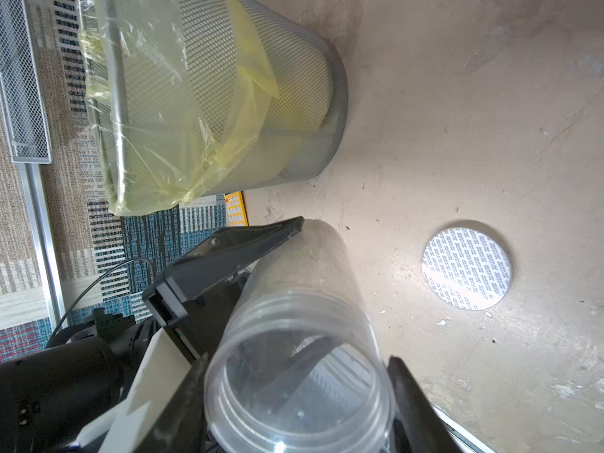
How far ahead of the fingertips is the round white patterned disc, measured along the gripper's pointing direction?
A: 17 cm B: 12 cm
A
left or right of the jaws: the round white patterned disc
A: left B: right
B
